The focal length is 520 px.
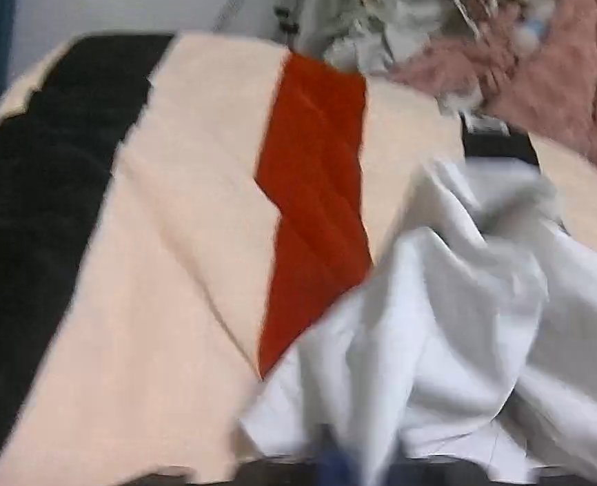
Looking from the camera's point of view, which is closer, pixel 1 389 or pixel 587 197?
pixel 1 389

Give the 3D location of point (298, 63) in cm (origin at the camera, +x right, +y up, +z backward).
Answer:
(-0.3, 20.3, -56.1)

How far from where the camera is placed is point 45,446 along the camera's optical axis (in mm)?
194

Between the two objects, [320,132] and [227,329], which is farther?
[320,132]

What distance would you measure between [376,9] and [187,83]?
90.0 centimetres

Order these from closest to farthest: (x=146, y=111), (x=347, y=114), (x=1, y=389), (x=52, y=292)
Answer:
(x=1, y=389), (x=52, y=292), (x=146, y=111), (x=347, y=114)

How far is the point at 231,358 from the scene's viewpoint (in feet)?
0.869

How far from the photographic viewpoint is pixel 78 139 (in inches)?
13.70

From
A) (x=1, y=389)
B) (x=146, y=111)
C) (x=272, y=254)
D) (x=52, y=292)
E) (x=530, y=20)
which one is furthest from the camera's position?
(x=530, y=20)

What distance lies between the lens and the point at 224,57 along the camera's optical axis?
529 millimetres

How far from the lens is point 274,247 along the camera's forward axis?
1.094ft

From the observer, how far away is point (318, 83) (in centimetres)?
53.6

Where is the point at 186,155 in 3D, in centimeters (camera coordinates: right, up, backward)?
(-8.3, 6.6, -37.4)

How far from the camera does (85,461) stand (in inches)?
7.72

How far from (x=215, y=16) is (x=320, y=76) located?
1.102m

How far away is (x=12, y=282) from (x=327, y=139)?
0.977 feet

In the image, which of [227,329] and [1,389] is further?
[227,329]

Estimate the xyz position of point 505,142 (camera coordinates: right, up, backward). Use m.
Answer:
(0.246, 0.127, -0.581)

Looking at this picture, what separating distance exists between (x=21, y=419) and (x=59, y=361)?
0.116 feet

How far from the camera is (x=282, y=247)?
33.6cm

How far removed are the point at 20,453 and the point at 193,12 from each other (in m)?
1.530

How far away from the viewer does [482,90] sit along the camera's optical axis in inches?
42.09

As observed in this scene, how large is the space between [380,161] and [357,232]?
0.362ft
